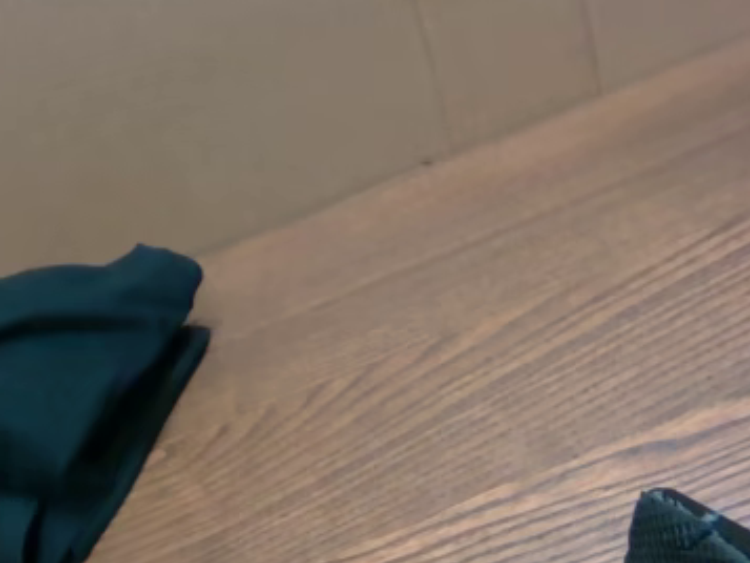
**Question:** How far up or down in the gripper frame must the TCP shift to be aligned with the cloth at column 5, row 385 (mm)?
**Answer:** Move 138 millimeters down.

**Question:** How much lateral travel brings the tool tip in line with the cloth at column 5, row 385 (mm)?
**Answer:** 160 millimeters to the left.

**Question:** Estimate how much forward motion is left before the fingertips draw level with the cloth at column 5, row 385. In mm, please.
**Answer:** The cloth at column 5, row 385: 222 millimeters.

